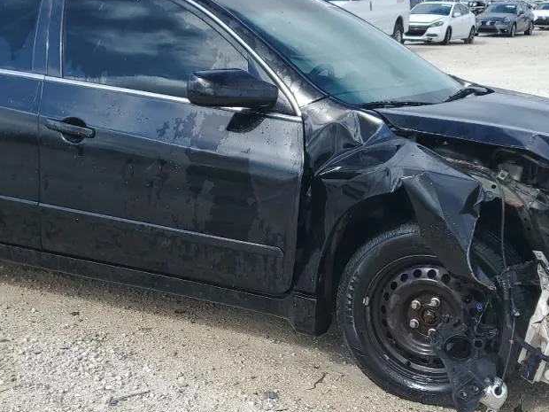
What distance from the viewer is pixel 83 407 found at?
3.96 metres

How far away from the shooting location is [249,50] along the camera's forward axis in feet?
14.1

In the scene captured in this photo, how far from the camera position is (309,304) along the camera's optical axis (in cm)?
416

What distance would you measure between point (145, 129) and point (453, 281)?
154cm

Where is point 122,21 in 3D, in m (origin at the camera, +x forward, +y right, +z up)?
(4.59, -0.73, 0.88)

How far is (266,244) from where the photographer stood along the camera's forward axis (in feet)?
13.6

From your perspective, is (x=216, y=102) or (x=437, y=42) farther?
(x=437, y=42)

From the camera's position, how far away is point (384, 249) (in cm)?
395

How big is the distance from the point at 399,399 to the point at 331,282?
1.93 ft

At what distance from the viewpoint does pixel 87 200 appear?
14.8ft

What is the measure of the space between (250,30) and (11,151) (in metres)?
1.34

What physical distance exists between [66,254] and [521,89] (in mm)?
14277

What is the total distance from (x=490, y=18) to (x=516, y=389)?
3554 centimetres

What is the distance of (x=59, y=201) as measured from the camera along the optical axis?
15.1 feet

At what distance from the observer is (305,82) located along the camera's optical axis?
4.20 metres

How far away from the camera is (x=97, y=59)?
15.0 feet

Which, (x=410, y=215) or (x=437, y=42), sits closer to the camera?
(x=410, y=215)

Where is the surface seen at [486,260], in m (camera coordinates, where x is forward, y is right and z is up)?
(3.78, 0.84, -0.22)

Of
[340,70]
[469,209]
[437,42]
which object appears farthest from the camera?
[437,42]

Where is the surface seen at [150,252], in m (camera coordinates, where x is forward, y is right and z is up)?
(4.44, -0.58, -0.22)

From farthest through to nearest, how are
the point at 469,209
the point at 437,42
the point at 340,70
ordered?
1. the point at 437,42
2. the point at 340,70
3. the point at 469,209

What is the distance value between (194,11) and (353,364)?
5.97 ft
